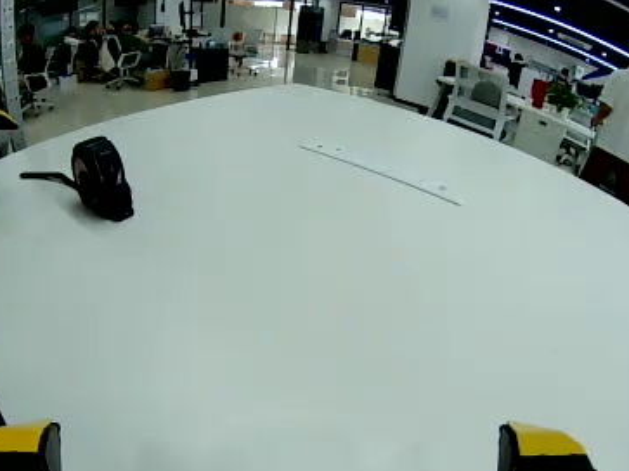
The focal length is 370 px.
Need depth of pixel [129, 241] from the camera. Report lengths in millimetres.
361 mm
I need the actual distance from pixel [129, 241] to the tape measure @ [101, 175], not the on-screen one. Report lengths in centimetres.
8.6 cm
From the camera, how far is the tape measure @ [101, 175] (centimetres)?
36.4 cm
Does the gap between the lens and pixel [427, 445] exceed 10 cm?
yes
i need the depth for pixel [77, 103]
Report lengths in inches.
147.5 in
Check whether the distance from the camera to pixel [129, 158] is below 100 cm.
yes
